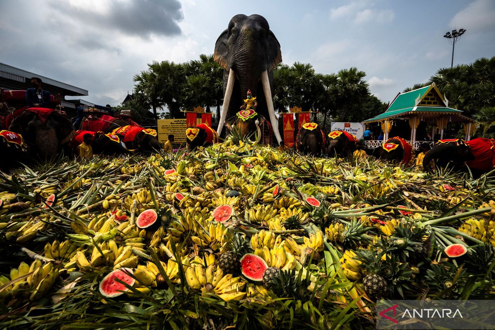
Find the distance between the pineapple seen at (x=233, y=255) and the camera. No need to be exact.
1.6 m

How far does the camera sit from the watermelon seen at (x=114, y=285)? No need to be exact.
1.5 m

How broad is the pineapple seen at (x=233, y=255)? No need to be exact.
0.1 m

